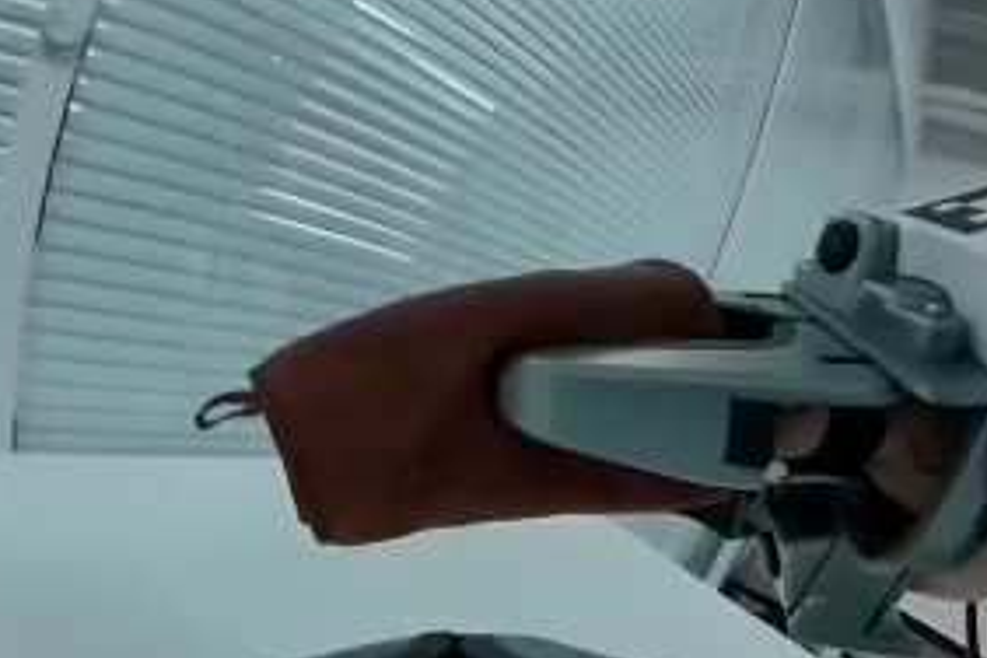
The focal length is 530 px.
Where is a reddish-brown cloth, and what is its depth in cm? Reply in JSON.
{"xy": [390, 432], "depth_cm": 14.0}
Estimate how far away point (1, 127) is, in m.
0.272
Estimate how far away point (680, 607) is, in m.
0.511
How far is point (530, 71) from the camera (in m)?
0.563
